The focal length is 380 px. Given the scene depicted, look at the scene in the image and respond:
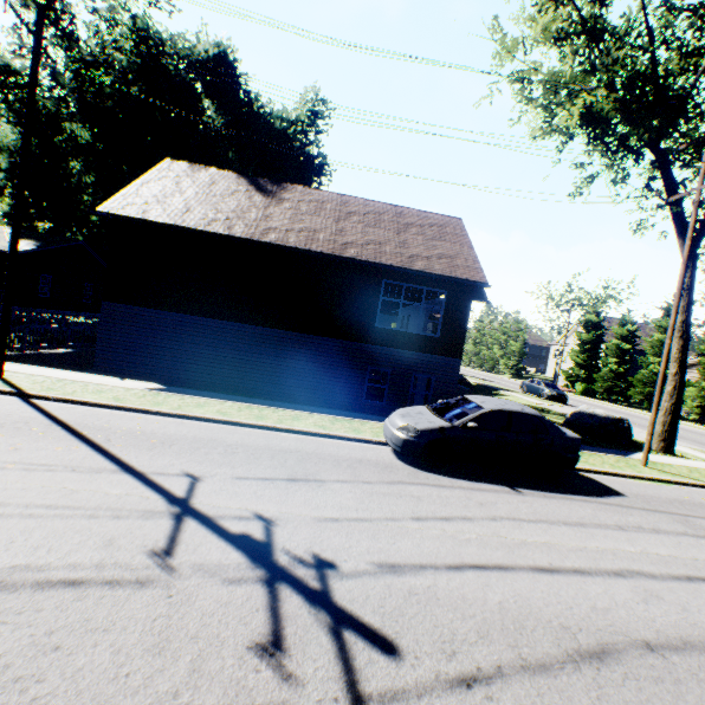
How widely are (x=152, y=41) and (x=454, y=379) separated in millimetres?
38424

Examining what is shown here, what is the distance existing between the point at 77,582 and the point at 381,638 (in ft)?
9.44

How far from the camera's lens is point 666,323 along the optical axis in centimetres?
3608

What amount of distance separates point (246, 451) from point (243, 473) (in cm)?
124

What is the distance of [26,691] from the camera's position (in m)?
2.54

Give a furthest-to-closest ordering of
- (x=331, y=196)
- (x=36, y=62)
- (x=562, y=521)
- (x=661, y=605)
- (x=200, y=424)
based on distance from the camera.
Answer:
1. (x=331, y=196)
2. (x=36, y=62)
3. (x=200, y=424)
4. (x=562, y=521)
5. (x=661, y=605)

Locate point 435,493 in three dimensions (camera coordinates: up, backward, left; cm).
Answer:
(-270, -715, -160)

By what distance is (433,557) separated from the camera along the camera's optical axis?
16.2 feet

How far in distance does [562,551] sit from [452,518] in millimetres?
1651

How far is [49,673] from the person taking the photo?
2683 millimetres

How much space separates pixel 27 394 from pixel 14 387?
2.12 ft

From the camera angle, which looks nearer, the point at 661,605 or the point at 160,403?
the point at 661,605

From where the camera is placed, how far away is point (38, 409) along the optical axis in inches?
336

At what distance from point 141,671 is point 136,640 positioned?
1.01ft

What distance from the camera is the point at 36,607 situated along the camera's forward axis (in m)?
3.23

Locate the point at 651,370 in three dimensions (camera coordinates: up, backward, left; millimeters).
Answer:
(-1805, -36363, -29311)

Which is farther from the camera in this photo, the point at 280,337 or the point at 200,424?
the point at 280,337

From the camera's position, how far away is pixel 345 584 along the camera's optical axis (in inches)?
162

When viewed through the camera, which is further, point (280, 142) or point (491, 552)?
point (280, 142)

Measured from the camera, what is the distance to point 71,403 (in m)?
9.38

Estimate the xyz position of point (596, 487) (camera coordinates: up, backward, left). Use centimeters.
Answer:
(-335, -917, -605)

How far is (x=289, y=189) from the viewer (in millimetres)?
20157

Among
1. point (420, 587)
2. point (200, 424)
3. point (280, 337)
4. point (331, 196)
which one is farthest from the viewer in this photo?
point (331, 196)
